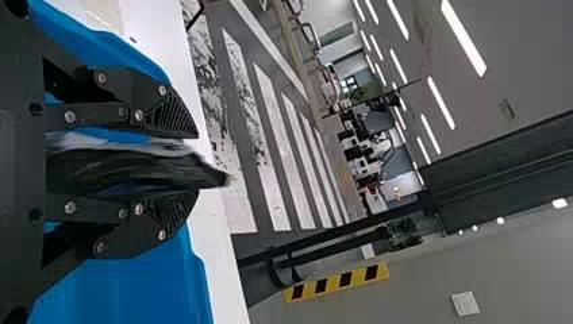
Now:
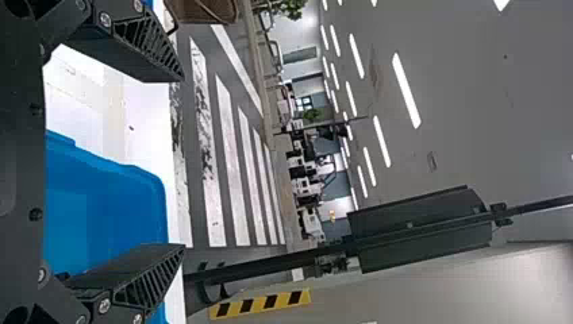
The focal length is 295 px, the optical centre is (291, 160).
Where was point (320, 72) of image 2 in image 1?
[361, 47]
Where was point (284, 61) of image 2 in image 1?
[321, 44]
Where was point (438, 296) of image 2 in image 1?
[548, 256]
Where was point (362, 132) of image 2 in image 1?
[417, 98]
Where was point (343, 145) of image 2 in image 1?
[397, 118]
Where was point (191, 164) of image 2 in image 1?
[242, 150]
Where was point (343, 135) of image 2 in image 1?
[396, 105]
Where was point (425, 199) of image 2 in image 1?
[515, 135]
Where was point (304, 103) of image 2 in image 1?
[349, 83]
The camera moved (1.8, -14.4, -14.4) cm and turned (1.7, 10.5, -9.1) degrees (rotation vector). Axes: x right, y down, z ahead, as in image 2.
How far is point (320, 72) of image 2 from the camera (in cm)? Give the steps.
Match in image 1: (361, 47)
Lens distortion: small
With the camera's turn undone = (361, 47) rotated by (-1.7, -10.5, 9.1) degrees = (321, 68)
Disparity in y = 68 - 72 = -4 px, too small to triangulate
Depth ≈ 740.1 cm
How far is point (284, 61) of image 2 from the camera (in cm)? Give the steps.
Match in image 1: (321, 44)
Lens distortion: small
With the camera's turn undone = (321, 44) rotated by (-1.7, -10.5, 9.1) degrees = (284, 57)
Disparity in y = 57 - 61 = -4 px, too small to triangulate
Depth ≈ 742.4 cm
